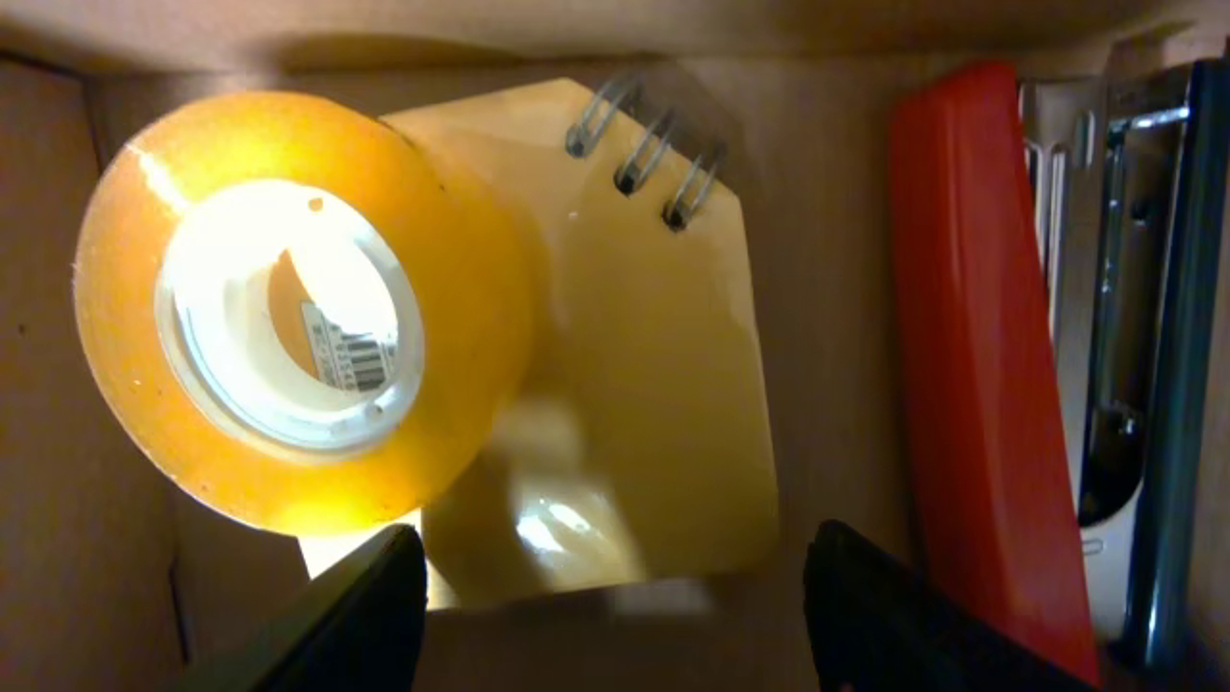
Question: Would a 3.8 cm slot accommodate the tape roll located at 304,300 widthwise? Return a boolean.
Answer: False

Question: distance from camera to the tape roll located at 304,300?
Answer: 8.4 cm from the camera.

